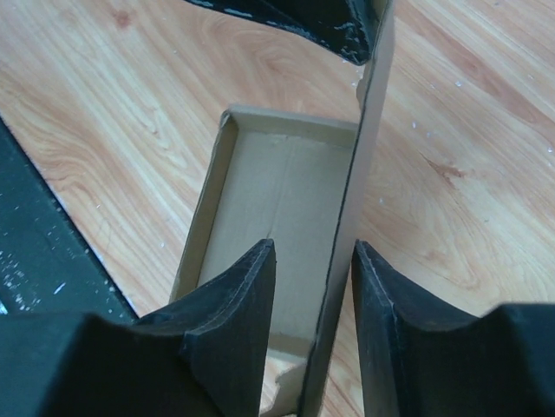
The box at (290, 164) lies roughly 10 cm from the fingertips.
